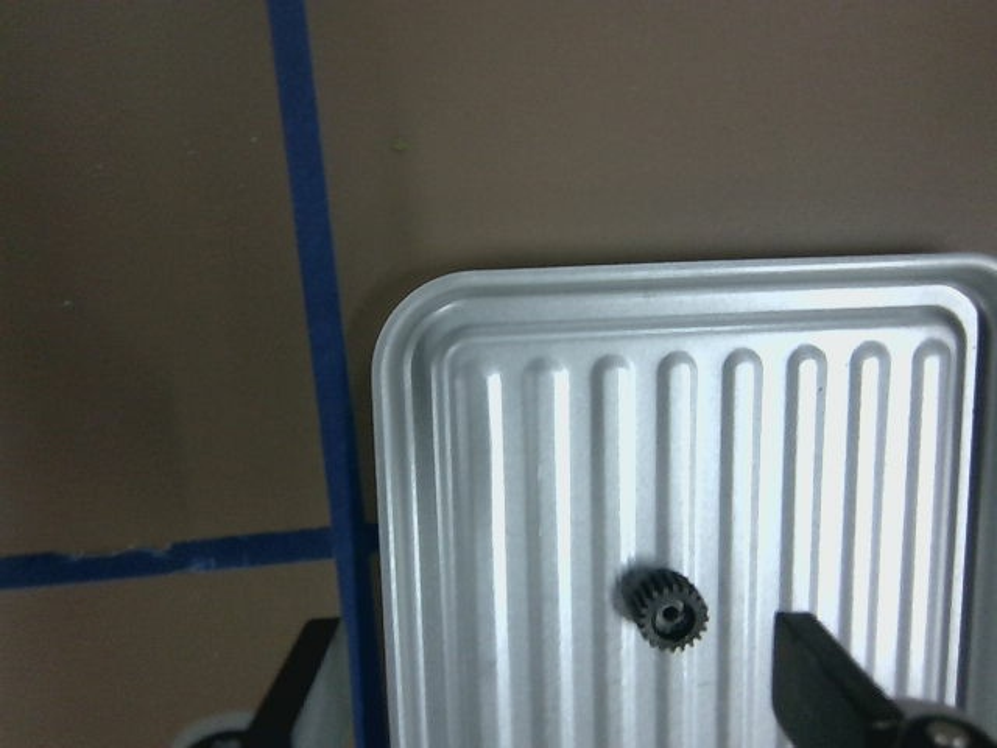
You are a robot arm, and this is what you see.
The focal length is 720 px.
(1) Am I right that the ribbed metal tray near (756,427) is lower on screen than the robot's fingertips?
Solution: No.
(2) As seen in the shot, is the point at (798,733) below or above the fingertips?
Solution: In the shot, the point at (798,733) is below the fingertips.
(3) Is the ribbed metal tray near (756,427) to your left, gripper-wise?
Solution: No
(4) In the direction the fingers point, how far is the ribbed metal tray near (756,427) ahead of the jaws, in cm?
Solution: 6.8 cm or so.
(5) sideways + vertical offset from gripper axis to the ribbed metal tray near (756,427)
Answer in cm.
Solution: You'd move 6.7 cm right and 3.4 cm up.
